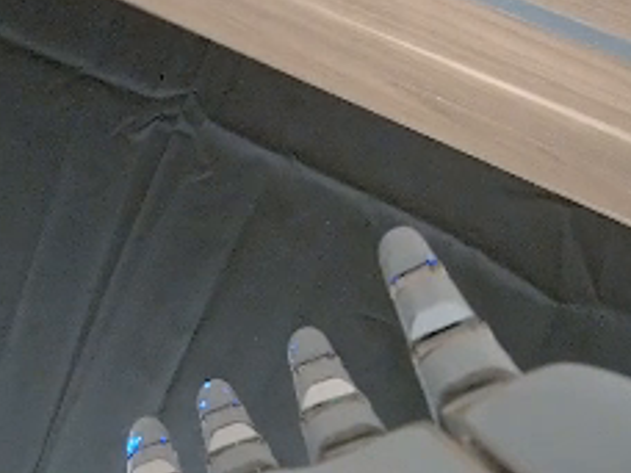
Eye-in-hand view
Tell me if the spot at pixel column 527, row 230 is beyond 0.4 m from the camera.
Yes.
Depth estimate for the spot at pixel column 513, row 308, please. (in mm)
630 mm.
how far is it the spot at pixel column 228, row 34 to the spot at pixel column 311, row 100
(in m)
0.103 m.
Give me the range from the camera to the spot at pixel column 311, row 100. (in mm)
662 mm.
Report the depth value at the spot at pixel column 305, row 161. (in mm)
652 mm.
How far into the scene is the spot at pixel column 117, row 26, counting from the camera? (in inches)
27.1 in.
